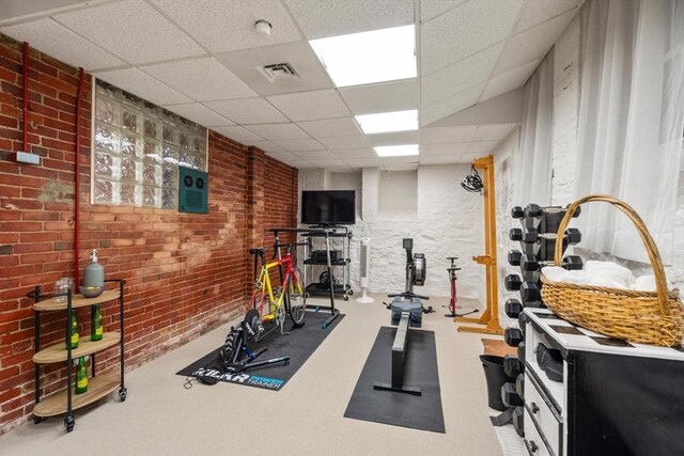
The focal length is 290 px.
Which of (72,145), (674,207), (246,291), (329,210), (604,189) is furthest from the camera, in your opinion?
(329,210)

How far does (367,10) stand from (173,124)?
8.29ft

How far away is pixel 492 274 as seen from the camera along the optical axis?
394cm

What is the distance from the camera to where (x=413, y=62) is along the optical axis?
7.27 feet

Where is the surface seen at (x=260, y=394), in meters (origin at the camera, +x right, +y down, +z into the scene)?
(-0.66, 1.35, 2.38)

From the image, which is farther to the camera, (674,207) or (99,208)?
(99,208)

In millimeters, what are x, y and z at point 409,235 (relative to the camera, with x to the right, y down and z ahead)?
(1359, 150, 5895)

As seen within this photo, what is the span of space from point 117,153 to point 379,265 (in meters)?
4.66

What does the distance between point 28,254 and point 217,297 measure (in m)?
2.14

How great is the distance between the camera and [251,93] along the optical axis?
268 cm

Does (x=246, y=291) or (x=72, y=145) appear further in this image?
(x=246, y=291)

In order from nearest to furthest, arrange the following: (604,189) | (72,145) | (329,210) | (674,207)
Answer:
(674,207), (604,189), (72,145), (329,210)

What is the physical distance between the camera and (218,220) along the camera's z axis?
396cm

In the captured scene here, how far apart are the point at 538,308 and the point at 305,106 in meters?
2.58

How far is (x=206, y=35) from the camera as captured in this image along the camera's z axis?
1861mm

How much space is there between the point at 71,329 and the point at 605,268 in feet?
9.63

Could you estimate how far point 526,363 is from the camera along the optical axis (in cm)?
140

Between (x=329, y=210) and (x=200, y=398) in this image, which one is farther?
(x=329, y=210)

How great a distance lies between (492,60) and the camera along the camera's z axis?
7.64 ft

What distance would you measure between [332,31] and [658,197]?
6.06ft

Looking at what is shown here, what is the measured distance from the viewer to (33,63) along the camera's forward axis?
6.66 ft

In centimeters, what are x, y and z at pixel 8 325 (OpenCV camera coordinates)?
(-217, 63, 191)

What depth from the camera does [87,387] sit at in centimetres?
220
